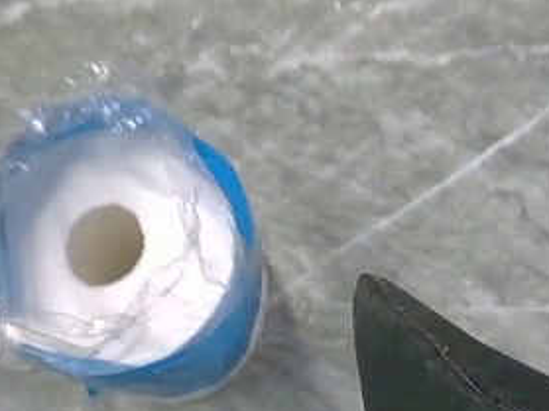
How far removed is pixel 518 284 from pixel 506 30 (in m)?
0.15

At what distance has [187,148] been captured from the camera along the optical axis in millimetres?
305

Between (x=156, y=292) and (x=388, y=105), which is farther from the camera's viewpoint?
(x=388, y=105)

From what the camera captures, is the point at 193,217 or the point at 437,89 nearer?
the point at 193,217

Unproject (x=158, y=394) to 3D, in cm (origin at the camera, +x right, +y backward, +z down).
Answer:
(-4.8, -31.6, 7.8)

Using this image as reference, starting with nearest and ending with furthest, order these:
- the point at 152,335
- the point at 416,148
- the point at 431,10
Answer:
1. the point at 152,335
2. the point at 416,148
3. the point at 431,10

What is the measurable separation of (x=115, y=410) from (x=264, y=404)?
77 mm

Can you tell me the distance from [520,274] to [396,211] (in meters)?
0.07

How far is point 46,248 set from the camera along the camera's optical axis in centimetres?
31.3

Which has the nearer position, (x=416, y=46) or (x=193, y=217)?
(x=193, y=217)

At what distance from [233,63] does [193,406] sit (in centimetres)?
19.7

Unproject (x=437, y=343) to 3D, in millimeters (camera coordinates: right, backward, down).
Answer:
(22, -107, 19)

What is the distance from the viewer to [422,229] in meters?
0.41

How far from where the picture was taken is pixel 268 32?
1.512 feet

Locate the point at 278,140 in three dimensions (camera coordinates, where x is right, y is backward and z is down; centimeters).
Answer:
(0.1, -43.5, -3.6)

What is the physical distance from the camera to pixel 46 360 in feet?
0.96

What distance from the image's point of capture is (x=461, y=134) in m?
0.42

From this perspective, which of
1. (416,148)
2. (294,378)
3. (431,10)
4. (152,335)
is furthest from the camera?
(431,10)

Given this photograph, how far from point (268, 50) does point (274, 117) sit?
44mm

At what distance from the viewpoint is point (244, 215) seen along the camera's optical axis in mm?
295

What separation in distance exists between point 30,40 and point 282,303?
0.23m

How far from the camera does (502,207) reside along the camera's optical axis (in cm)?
40.9

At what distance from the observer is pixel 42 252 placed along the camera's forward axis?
313mm
